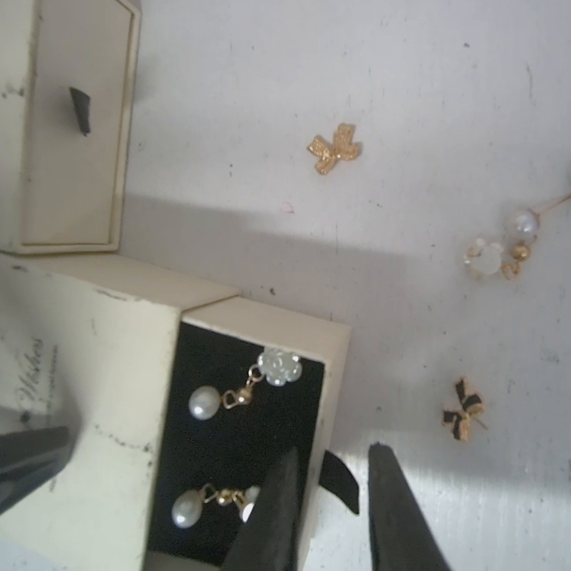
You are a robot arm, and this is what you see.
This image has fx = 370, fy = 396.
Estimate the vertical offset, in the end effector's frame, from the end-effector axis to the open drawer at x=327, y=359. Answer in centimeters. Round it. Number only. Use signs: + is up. 3
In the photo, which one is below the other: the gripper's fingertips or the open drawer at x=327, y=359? the gripper's fingertips
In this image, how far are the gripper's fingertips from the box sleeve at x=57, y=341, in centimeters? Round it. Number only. 8
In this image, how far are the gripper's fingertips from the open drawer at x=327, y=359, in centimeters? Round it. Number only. 3
